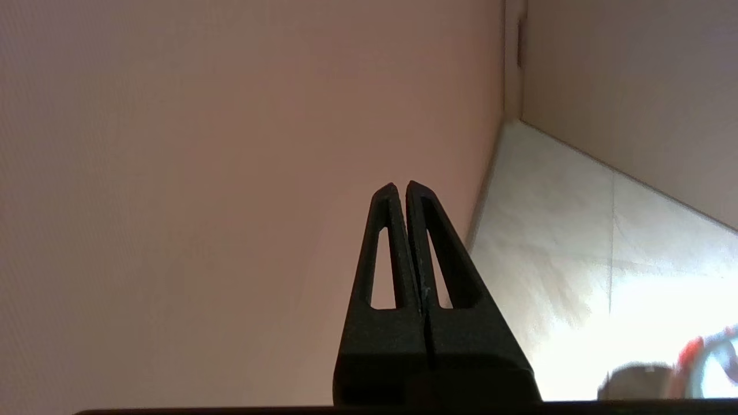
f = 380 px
Report the depth value at the spot at pixel (x=727, y=379).

18.0 inches

Report the depth value at the spot at pixel (x=699, y=72).

28.5 inches

Report the depth value at the spot at pixel (x=681, y=267).

31.1 inches

Report the depth value at the spot at pixel (x=640, y=144).

35.8 inches

Report the depth value at the spot at pixel (x=680, y=183).

34.4 inches

Report the depth value at the spot at pixel (x=542, y=138).

44.9 inches

Determine whether the spot at pixel (x=626, y=319) is located at a distance greater than 40 inches from the camera. (yes/no)

no

